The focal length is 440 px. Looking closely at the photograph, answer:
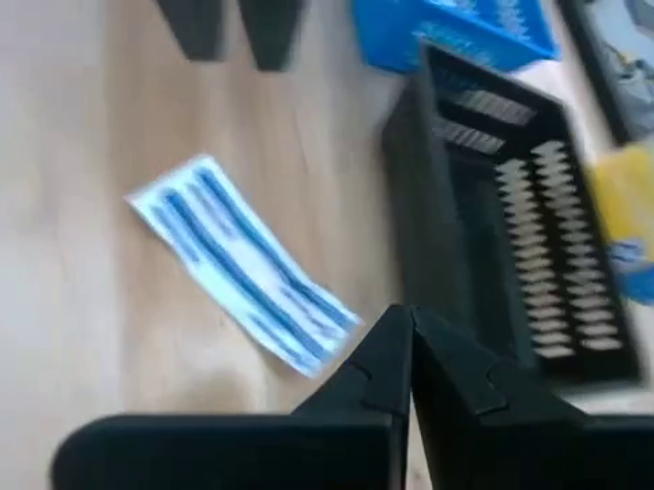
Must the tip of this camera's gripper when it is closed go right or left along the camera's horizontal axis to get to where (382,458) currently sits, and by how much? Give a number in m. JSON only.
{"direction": "left", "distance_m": 0.016}

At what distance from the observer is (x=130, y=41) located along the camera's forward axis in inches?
7.13

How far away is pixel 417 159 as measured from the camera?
0.184 m

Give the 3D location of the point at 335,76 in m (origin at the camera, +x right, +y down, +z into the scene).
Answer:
(0.005, -0.087, 0.231)

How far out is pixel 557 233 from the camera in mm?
225

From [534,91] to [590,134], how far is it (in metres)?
0.186

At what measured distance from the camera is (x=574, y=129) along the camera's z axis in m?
0.227

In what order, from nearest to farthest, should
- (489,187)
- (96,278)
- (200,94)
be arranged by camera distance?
(96,278)
(200,94)
(489,187)

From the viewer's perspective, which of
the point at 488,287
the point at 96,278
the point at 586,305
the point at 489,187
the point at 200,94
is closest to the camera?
the point at 96,278

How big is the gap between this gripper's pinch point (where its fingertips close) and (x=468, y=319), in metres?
0.052

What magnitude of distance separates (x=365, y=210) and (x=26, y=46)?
5.50 inches

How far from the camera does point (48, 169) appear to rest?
0.151 metres

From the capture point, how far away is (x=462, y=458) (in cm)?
6.3

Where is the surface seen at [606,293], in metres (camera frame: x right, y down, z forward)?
(0.135, 0.023, 0.202)

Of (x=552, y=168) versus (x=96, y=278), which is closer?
(x=96, y=278)

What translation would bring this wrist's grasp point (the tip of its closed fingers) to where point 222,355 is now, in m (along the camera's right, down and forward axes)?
(-0.056, 0.019, 0.048)

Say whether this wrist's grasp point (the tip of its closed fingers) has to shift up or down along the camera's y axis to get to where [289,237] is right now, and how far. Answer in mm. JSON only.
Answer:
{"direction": "up", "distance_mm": 22}

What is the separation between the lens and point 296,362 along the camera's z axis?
16.7 cm

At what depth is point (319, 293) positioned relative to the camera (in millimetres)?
182

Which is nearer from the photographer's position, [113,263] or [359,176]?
[113,263]

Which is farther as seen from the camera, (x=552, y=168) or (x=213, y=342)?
(x=552, y=168)

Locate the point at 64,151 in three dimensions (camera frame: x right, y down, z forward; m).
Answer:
(-0.086, -0.031, 0.155)

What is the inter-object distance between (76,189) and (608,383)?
22.6 centimetres

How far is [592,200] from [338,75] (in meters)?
0.145

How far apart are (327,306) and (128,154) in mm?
93

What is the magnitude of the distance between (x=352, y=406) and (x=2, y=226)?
0.424 feet

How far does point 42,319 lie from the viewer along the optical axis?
13.6 centimetres
